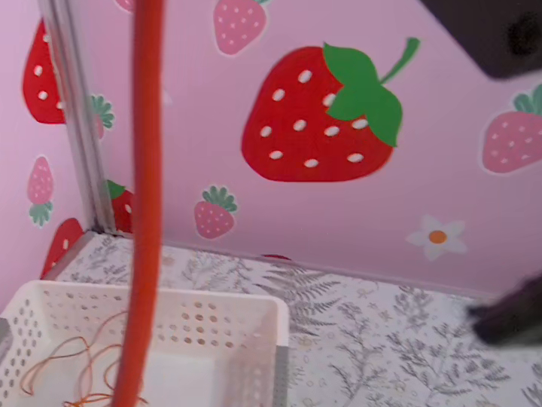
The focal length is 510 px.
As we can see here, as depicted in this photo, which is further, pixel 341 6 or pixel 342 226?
pixel 342 226

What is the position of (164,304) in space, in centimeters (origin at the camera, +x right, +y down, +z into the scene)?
(-11.4, 10.3, 53.6)

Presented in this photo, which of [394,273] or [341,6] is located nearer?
[341,6]

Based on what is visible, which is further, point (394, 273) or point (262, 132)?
point (394, 273)

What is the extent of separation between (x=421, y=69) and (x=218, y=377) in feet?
1.213

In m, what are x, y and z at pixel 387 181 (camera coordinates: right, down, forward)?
(0.125, -0.022, 0.692)

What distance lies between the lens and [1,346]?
0.466 meters

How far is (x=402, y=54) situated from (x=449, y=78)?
52mm

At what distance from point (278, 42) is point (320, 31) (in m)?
0.047

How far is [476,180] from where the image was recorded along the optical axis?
0.671 metres

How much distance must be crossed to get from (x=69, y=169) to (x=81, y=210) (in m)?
0.076

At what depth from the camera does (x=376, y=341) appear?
60.0 cm

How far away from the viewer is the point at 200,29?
25.62 inches

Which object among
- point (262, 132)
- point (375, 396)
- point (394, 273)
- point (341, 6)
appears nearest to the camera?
point (375, 396)

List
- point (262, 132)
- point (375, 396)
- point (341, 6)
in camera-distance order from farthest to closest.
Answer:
point (262, 132) → point (341, 6) → point (375, 396)

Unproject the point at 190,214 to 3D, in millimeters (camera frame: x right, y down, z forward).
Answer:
(-126, 17, 792)

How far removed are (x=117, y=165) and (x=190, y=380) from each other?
1.251 ft

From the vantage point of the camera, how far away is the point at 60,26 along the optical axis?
26.32 inches

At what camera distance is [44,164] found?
687 millimetres

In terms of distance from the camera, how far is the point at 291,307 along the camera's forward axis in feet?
2.102

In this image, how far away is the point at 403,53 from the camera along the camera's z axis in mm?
620

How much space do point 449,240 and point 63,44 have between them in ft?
1.809

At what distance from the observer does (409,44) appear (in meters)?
0.614
